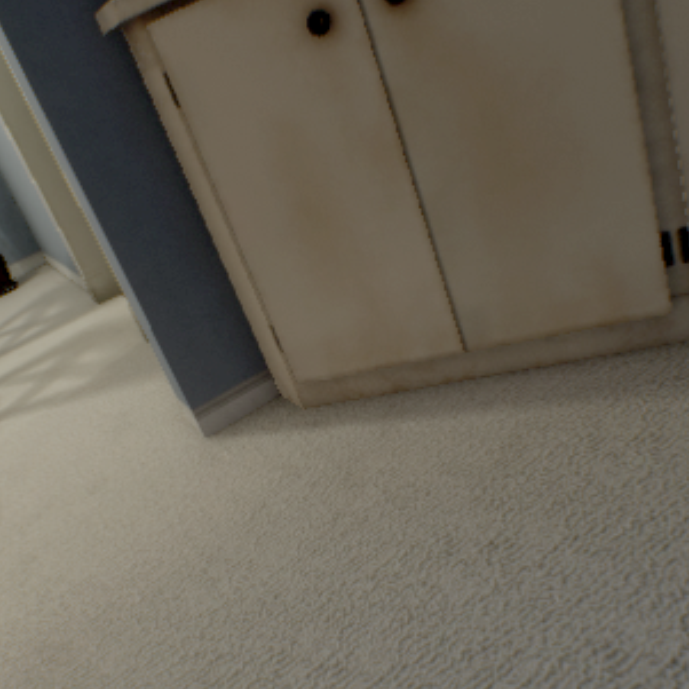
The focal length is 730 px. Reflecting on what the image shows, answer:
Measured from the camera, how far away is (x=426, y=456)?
1402mm

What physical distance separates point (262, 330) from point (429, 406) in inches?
17.2

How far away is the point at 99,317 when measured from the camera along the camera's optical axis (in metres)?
3.19

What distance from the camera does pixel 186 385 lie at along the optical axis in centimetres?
173

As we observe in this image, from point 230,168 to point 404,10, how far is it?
0.44 metres

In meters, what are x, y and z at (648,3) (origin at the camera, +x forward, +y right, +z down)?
(1.22, 0.47, -0.53)

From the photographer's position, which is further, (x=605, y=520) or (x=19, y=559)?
(x=19, y=559)

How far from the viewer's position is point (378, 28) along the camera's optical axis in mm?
1299

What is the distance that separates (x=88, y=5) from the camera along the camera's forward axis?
4.83 ft

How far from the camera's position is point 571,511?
1145 mm

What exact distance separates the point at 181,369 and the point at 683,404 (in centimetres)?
105

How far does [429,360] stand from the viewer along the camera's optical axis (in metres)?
1.61

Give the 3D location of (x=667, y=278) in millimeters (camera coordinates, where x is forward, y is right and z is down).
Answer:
(1417, 593, -118)

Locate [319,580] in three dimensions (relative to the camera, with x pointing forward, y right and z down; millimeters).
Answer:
(1185, -44, 390)

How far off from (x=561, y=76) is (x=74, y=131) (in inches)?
37.3

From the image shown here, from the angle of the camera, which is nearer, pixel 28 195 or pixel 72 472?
pixel 72 472

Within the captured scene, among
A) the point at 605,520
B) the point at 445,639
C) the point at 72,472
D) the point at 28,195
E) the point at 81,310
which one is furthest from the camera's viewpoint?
the point at 28,195

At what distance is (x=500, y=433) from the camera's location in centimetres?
139

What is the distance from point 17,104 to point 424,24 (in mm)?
2386

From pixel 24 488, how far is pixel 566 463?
1.39 meters

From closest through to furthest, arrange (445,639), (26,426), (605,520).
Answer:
(445,639) → (605,520) → (26,426)

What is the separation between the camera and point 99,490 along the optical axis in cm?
172

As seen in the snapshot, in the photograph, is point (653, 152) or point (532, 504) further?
point (653, 152)
